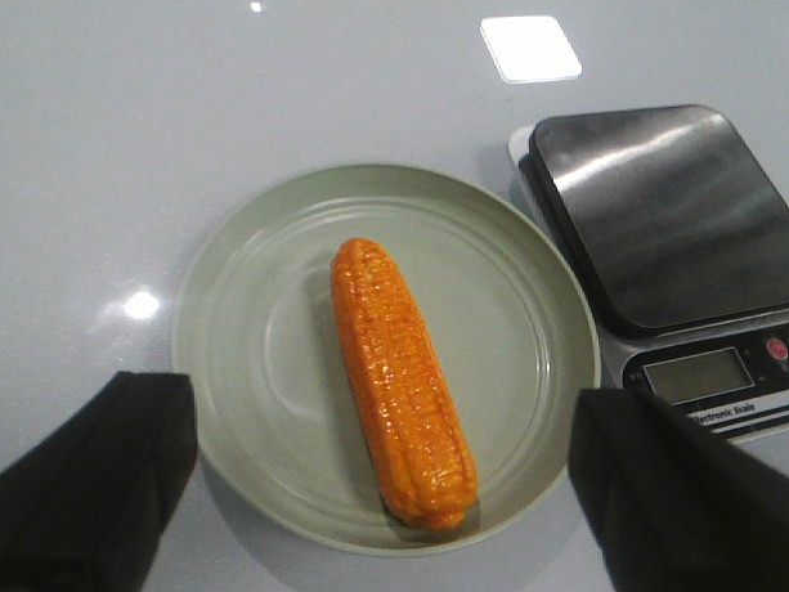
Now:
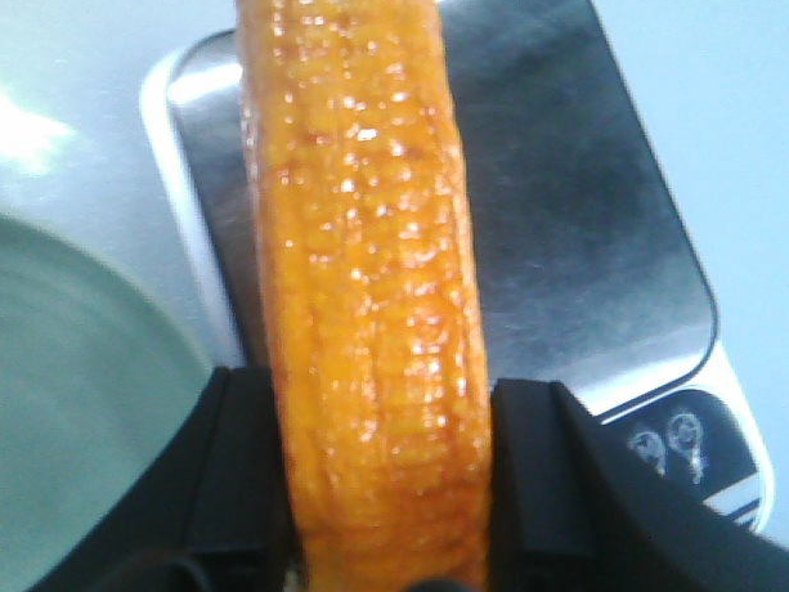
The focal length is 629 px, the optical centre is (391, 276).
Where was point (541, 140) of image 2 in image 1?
[716, 177]
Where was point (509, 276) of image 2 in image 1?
[708, 233]
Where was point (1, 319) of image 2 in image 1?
[439, 238]
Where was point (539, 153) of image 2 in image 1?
[716, 182]
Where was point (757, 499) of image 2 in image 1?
out of view
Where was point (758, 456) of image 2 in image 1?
out of view
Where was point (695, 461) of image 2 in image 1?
out of view
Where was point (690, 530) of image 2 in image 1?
on the gripper
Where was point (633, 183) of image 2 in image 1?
[770, 202]
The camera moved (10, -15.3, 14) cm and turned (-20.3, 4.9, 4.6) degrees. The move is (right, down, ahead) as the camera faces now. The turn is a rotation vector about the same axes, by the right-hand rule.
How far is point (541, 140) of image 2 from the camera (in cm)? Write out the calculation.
Same point in image 1: (716, 177)
Lens distortion: small
With the camera's turn undone = (716, 177) rotated by (20.3, -4.9, -4.6) degrees = (670, -94)
Shift in y = -94 - 140 = -234 px
Pixels from centre = -94 - 276 = -370 px
Depth = (focal length × move down - pixels from centre × move ahead) / shift = (629 × (-15.3) - (-370) × 14) / (-234) = (-9623.7 - (-5180)) / (-234) = -4443.7 / (-234) = 19.0 cm
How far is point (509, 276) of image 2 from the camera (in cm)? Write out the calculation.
Same point in image 1: (708, 233)
Lens distortion: small
With the camera's turn undone = (708, 233) rotated by (20.3, -4.9, -4.6) degrees = (656, -26)
Shift in y = -26 - 276 = -302 px
Pixels from centre = -26 - 276 = -302 px
Depth = (focal length × move down - pixels from centre × move ahead) / shift = (629 × (-15.3) - (-302) × 14) / (-302) = (-9623.7 - (-4228)) / (-302) = -5395.7 / (-302) = 17.9 cm
